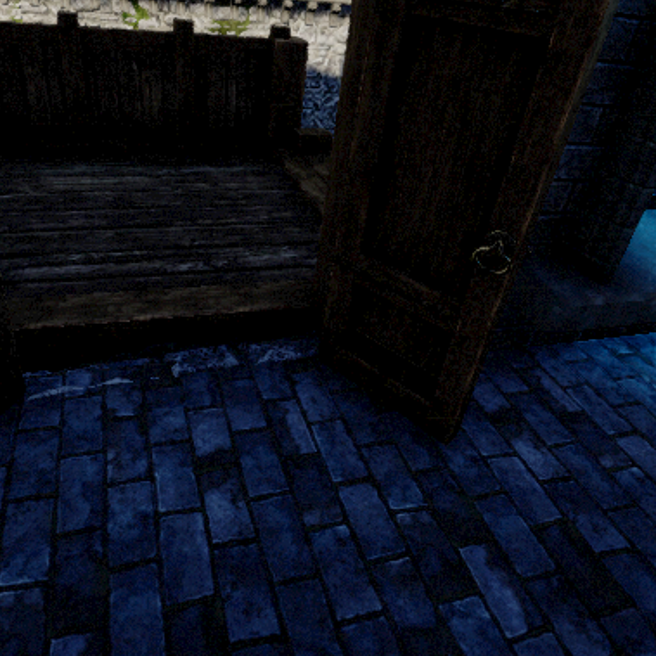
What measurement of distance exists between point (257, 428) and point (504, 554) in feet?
3.84

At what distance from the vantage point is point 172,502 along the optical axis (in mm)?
2229

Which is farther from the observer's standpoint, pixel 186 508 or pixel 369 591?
pixel 186 508

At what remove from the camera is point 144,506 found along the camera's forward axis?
220cm

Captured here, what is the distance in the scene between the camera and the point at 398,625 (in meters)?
1.98

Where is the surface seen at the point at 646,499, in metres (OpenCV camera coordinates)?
(1.42, 0.77, 2.63)

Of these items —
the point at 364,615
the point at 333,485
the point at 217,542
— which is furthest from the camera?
the point at 333,485

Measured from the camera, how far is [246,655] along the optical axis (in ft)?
5.96

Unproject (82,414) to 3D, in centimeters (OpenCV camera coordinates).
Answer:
(-116, 40, 253)

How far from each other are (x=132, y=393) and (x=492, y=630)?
1838 mm

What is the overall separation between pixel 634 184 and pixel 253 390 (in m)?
2.07

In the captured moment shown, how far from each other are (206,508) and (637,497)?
1926mm

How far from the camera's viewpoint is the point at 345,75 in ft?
8.59

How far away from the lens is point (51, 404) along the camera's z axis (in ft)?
8.38

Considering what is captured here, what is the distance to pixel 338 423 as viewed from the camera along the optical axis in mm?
2737

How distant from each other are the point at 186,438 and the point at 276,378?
0.62 m

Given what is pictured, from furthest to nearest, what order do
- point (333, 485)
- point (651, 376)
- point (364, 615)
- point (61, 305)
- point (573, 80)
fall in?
point (651, 376) → point (61, 305) → point (333, 485) → point (364, 615) → point (573, 80)

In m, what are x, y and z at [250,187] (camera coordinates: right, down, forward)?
(-0.74, -1.31, 5.06)

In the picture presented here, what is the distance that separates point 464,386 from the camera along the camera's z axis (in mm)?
2507

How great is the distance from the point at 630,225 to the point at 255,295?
2.03 meters

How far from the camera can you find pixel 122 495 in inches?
87.3

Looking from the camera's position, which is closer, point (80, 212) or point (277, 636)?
point (277, 636)
